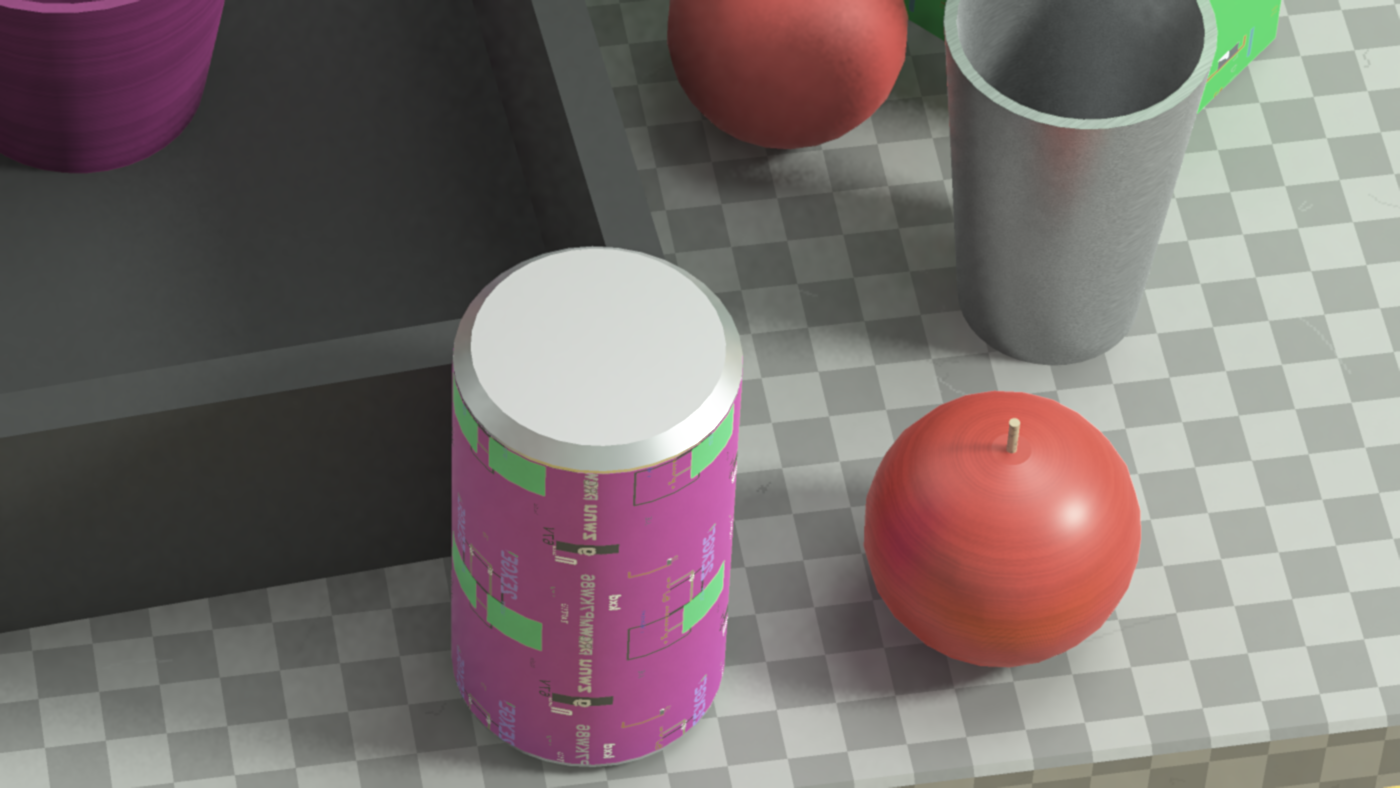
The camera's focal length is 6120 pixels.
Operator: Depth of pixel [1111, 363] from the viewer, in centimetres?
Robot: 155 centimetres
Operator: What is the true 3D distance from pixel [533, 7] to the can at [593, 503], in centimetres?
Robot: 18 centimetres
Operator: In this picture, how far from the camera is pixel [152, 434], in centimetres?
Robot: 144 centimetres
Operator: how far away is the cup at [1066, 182] from the camera in this shot
Give it in centimetres.
Robot: 148 centimetres
Operator: What is the depth value of pixel [1195, 547], in centimetres?
Robot: 151 centimetres
Operator: What distance separates the can at [593, 503] from the camera, in centimetres?
Robot: 138 centimetres
Operator: Checking: how far is pixel [1304, 465] from my camera right now, in centimetres?
Robot: 153 centimetres
